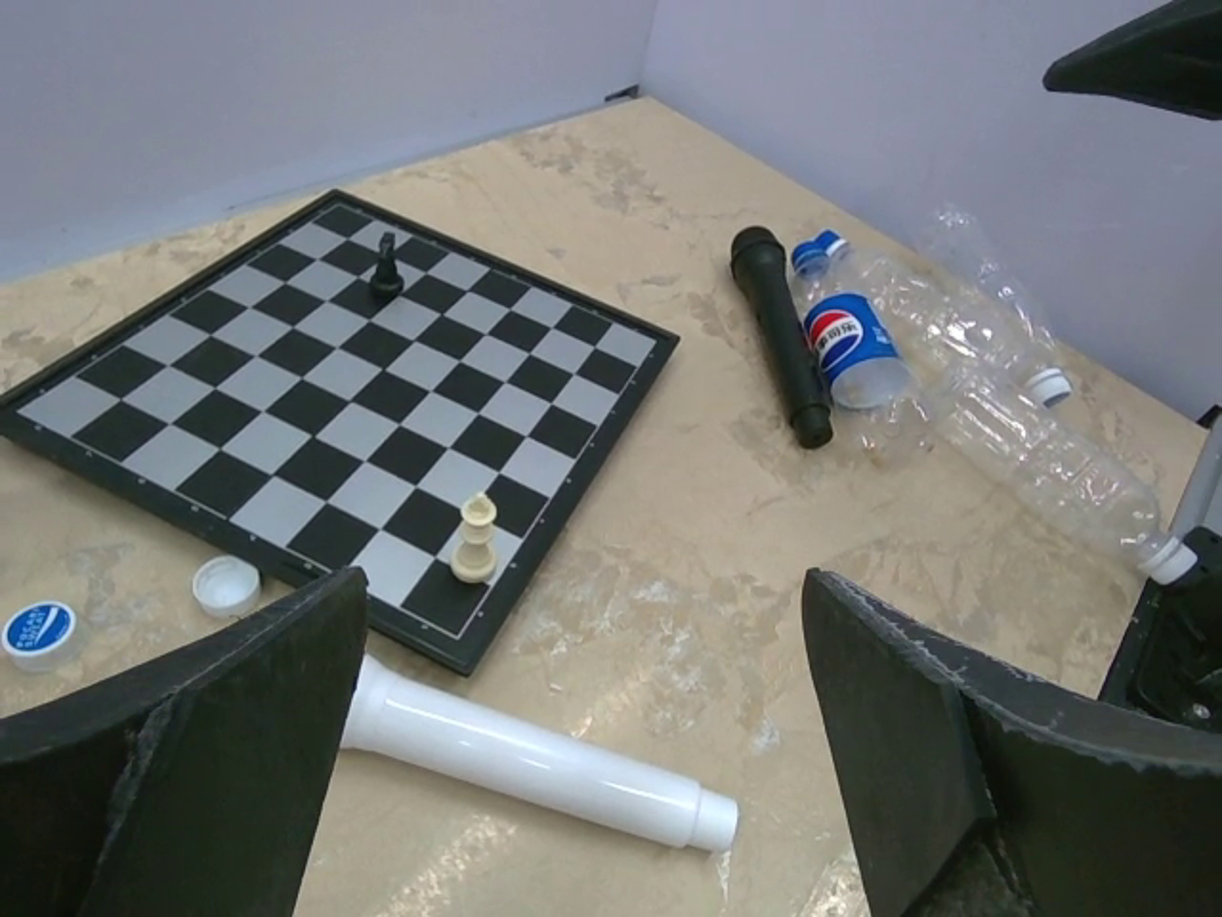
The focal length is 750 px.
- Estimate the camera-relative 3D coordinates of the black microphone. Units: centimeters. Axes: x right, y down, z forward.
= (11.5, -17.9, 64.0)
- With axes x right, y down, z forward, give the vector in centimeters that goes from the camera to the Pepsi-labelled bottle.
= (19.4, -4.1, 56.0)
